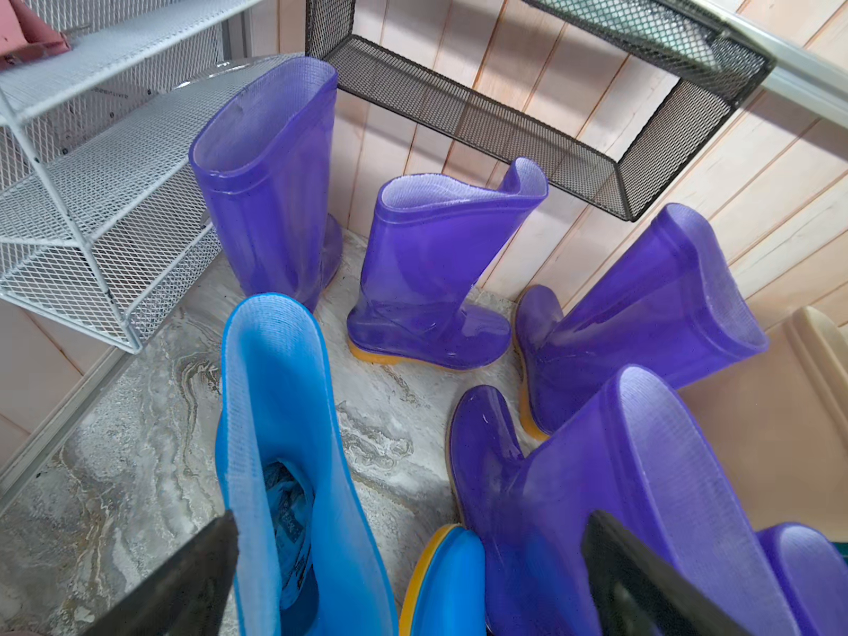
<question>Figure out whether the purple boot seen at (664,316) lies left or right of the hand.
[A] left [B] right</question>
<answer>[B]</answer>
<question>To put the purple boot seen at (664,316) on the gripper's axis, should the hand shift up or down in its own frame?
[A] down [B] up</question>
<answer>[A]</answer>
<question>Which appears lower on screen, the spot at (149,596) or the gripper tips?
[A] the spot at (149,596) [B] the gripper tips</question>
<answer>[A]</answer>
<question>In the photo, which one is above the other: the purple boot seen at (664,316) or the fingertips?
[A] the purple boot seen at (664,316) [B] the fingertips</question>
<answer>[A]</answer>
